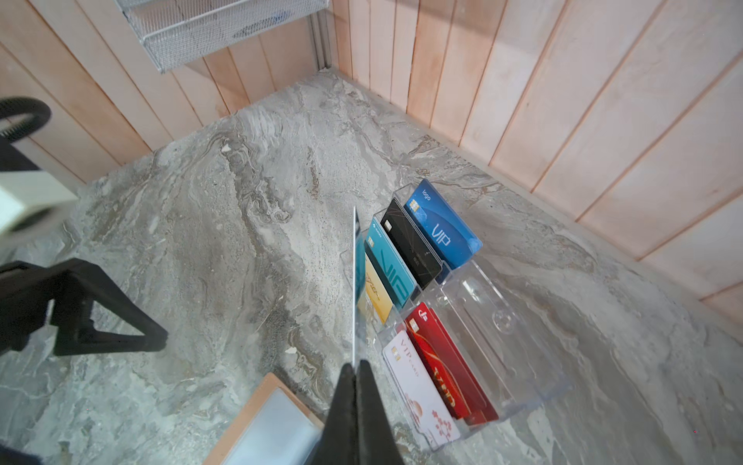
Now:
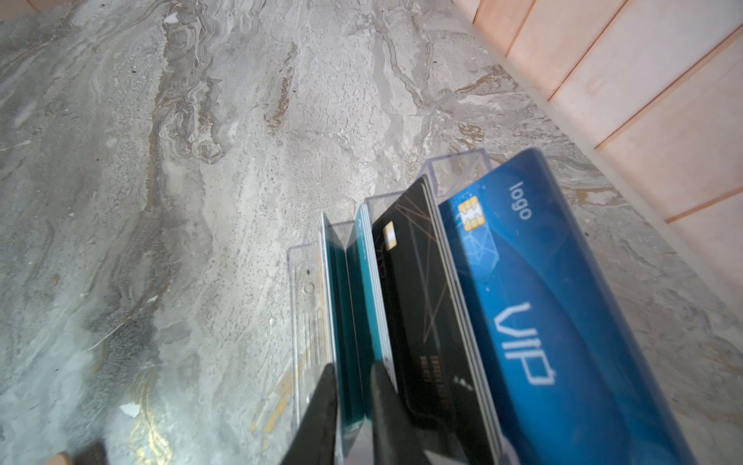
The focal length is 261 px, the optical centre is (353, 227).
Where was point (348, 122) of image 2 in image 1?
[355, 182]
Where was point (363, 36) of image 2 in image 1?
[348, 135]
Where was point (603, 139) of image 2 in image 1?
[490, 160]
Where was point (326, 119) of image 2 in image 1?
[343, 184]
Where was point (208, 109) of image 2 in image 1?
[272, 194]
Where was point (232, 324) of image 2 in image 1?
[330, 296]
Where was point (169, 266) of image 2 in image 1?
[283, 279]
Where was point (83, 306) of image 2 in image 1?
[242, 313]
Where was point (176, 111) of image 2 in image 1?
[252, 200]
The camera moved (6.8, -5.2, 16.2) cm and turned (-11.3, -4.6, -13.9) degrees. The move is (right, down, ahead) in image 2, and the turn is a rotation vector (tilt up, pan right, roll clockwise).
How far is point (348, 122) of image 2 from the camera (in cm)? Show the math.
In image 1: (355, 182)
Lens distortion: small
Corrected for the turn = (355, 182) rotated by (11.3, 4.6, 13.9) degrees = (394, 131)
Disparity in x = 394 − 348 = 46 px
Pixels from centre = 394 − 353 = 41 px
Depth = (focal length × move right − pixels from centre × move ahead) / disparity = (261 × 6.8 − 41 × 16.2) / 46 = (1774.8 − 664.2) / 46 = 1110.6 / 46 = 24.1 cm
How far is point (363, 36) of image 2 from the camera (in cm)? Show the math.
In image 1: (348, 135)
Lens distortion: small, but non-square pixels can throw off triangulation
Estimated depth ≈ 28.8 cm
